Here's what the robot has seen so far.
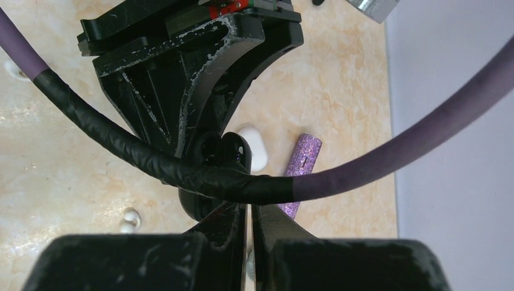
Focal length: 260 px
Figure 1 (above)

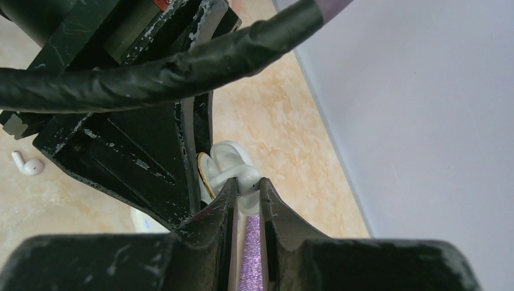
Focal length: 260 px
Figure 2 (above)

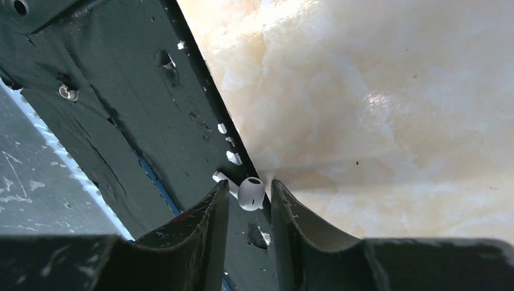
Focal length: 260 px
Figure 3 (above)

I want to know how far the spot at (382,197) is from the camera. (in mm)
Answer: 136
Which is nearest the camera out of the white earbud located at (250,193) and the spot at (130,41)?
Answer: spot at (130,41)
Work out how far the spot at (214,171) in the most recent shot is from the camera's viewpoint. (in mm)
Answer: 154
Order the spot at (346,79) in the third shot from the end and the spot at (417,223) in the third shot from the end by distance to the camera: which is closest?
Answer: spot at (346,79) in the third shot from the end
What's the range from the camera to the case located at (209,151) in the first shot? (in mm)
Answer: 171
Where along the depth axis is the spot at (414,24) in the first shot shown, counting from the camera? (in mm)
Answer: 493
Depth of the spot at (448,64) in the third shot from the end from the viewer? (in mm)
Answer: 465
